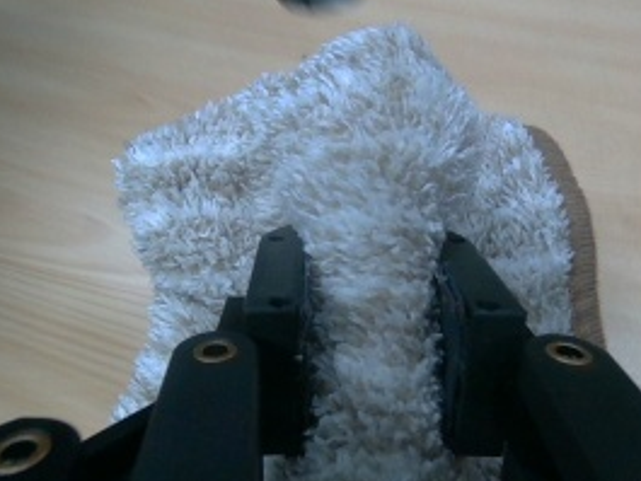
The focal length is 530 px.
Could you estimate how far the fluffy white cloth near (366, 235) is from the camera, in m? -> Roughly 0.102 m.
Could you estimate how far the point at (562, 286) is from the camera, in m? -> Roughly 0.122 m.
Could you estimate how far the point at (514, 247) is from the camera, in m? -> Roughly 0.125 m.
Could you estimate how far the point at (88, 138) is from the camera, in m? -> Roughly 0.219 m.
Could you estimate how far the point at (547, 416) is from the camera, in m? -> Roughly 0.062 m.
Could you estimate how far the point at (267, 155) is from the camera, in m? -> Roughly 0.140 m.
